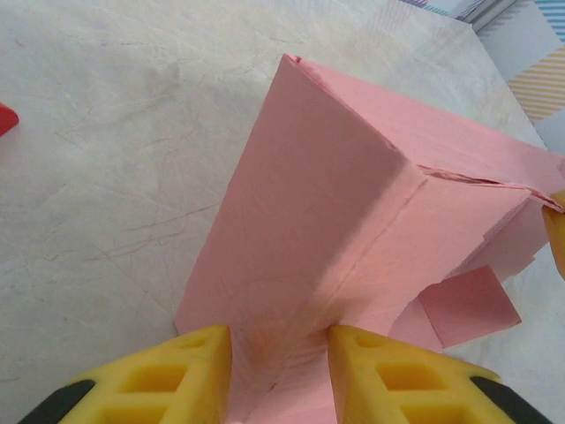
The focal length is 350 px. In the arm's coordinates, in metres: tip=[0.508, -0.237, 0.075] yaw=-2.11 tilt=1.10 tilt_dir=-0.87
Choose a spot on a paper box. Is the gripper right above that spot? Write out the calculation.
Paper box: pixel (327, 203)
Where the gripper would land: (280, 344)
Error right in the image ≈ -0.013 m (measured in the arm's xy plane; from this camera angle, the point appears right of the landing spot)
Error up in the image ≈ 0.020 m
Image right, in the arm's axes = (cos(yaw), sin(yaw)) = (cos(-2.11), sin(-2.11)) = (-0.513, -0.858)
Image up, in the arm's axes = (-sin(yaw), cos(yaw)) = (0.858, -0.513)
Move = error right × image right + error up × image up = -0.013 × (-0.513, -0.858) + 0.020 × (0.858, -0.513) = (0.024, 0.001) m
New position = tip + move = (0.508, -0.237) + (0.024, 0.001) = (0.532, -0.236) m
Distance to move = √(0.024² + 0.001²) = 0.024 m
Lined up (within 0.02 m)? 0.024 ≥ 0.02, so no
